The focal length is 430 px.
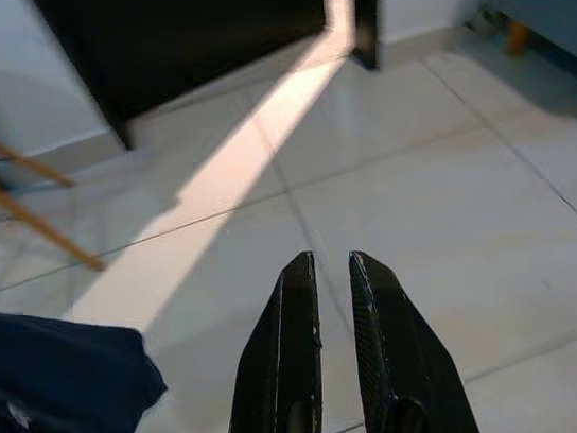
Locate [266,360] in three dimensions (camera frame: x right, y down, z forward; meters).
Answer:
(-0.004, 0.024, 0.072)

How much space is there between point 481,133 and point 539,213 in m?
0.267

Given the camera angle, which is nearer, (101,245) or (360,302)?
(360,302)

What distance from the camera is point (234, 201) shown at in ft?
3.478

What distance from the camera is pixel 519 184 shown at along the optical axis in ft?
3.151

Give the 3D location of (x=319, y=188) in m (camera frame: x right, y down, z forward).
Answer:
(0.076, -0.069, 1.043)

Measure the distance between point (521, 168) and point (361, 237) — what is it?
0.415 metres

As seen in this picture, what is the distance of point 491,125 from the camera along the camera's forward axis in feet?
3.545

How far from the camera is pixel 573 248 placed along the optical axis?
854mm

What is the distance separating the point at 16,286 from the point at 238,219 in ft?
1.769

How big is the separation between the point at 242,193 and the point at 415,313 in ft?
3.283

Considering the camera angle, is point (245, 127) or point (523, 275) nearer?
point (523, 275)

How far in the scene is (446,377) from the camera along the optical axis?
0.231 ft

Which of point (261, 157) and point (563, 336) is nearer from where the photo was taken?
point (563, 336)

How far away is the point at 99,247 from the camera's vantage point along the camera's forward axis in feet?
3.414

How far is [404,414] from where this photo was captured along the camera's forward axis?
6.6 centimetres

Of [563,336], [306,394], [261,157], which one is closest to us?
[306,394]

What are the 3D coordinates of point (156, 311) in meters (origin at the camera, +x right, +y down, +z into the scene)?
(-0.278, 0.200, 0.915)

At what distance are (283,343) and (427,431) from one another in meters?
0.026

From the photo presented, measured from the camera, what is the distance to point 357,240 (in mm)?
938

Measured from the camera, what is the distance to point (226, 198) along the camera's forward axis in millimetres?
1069

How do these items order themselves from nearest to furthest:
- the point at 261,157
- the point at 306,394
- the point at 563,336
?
the point at 306,394 → the point at 563,336 → the point at 261,157

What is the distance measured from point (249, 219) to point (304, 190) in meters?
0.151
